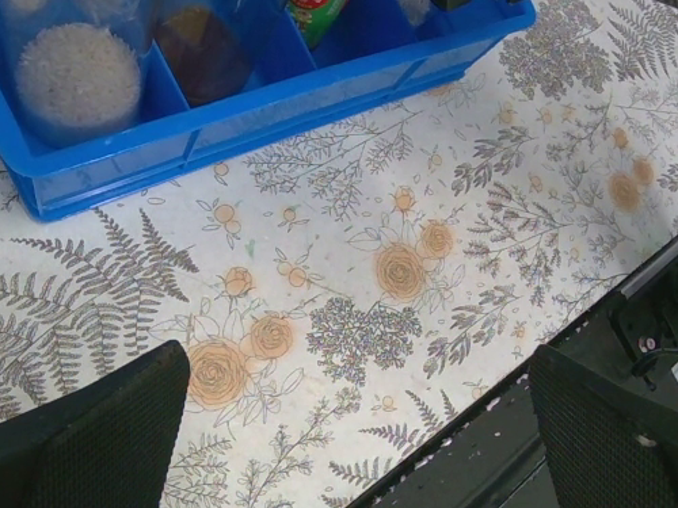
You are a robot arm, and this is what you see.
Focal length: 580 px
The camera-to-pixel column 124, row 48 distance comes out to 26 cm.
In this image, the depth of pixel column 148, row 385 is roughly 12 cm.
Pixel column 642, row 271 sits 51 cm from the camera.
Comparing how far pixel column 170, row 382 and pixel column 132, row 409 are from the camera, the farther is pixel column 170, row 382.
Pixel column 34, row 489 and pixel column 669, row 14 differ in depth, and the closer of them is pixel column 34, row 489.
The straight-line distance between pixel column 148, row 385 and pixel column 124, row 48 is 19 cm.
